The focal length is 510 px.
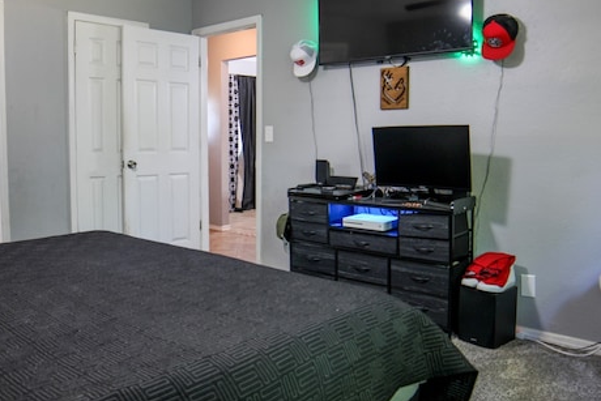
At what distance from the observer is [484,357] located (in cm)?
275

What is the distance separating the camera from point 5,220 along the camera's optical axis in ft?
12.0

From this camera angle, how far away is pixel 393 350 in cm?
139

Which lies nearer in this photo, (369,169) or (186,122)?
(369,169)

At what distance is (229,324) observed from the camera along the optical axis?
1.23 metres

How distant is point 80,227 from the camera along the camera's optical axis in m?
4.04

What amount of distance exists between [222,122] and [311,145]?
2.76 m

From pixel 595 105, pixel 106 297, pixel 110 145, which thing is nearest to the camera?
pixel 106 297

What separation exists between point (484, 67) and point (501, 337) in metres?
1.54

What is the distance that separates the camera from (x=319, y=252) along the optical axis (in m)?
3.39

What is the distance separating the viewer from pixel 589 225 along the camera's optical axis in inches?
111

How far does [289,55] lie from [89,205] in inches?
79.3

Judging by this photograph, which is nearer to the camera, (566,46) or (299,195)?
(566,46)

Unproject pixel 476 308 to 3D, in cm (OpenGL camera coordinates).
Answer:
(94, -58, -285)

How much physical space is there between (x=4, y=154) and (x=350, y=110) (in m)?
2.55

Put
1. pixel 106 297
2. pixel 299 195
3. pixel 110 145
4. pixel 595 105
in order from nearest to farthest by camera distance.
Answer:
pixel 106 297 → pixel 595 105 → pixel 299 195 → pixel 110 145

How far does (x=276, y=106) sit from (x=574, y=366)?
8.65ft

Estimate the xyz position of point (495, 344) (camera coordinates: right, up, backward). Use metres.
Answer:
(1.04, -0.76, -2.86)

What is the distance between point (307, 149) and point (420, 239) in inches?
52.7

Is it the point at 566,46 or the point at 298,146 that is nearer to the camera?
the point at 566,46

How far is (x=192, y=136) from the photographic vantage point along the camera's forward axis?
4638 millimetres

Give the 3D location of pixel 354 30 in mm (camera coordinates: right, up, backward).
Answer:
(372, 1171, -3506)

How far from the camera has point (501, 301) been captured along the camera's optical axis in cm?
283
